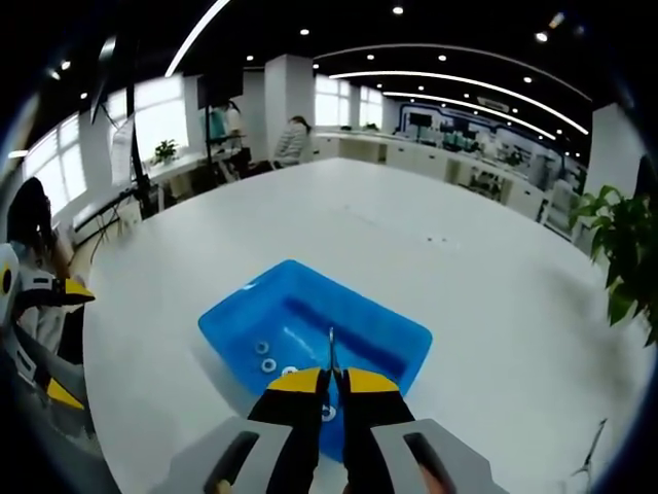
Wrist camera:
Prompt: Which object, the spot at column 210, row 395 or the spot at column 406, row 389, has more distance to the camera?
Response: The spot at column 210, row 395.

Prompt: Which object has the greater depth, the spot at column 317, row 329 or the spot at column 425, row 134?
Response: The spot at column 425, row 134.

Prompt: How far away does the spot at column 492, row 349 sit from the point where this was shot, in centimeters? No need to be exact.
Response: 19 centimeters.

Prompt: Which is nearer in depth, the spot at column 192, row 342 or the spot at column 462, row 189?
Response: The spot at column 192, row 342.

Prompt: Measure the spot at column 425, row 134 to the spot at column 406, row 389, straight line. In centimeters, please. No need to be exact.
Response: 575 centimeters.

